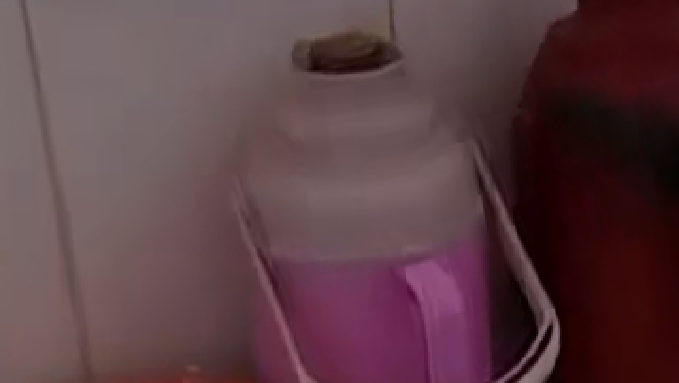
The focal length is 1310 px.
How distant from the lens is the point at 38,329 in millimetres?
1159

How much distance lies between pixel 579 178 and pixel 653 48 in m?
0.098

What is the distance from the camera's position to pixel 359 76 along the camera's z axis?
0.774m

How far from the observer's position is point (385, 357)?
0.863 meters

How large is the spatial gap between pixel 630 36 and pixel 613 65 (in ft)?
0.081

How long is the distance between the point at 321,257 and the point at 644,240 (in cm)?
24.1

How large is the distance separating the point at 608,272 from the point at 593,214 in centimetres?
5.2

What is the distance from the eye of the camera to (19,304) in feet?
3.738

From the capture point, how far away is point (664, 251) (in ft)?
2.985

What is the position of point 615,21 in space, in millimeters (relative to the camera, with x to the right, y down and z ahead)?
(179, -110, 839)

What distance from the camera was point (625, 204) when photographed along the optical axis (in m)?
0.879

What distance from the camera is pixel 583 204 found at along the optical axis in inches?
33.82

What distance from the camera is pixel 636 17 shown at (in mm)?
847

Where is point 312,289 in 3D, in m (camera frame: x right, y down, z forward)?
(-0.017, 0.062, 0.837)

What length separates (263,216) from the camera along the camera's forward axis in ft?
2.561

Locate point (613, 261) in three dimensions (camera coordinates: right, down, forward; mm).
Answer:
(190, 48, 896)
